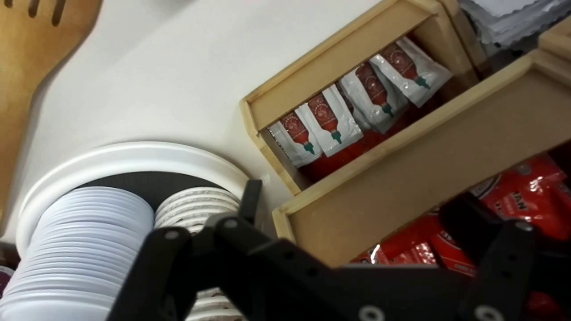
Find the distance between the wooden utensil at (31, 66) and the camera. No need to be exact.
22 cm
Please report the distance between the lens and the white counter at (178, 89). No need to be exact.
27 cm
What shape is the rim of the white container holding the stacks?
Round, like a circle.
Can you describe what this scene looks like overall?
A white surface is seen from above, with a wooden organizer holding small condiment packets and a round white-rimmed container holding stacks of white disposable items. Part of a wooden utensil shows at one edge. Black gripper parts cover some of the bottom of the view.
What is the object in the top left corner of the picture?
It is a slotted wooden utensil, such as a spatula.
Distance between the wooden utensil at (31, 66) and point (39, 240) please
No need to be exact.
13 cm
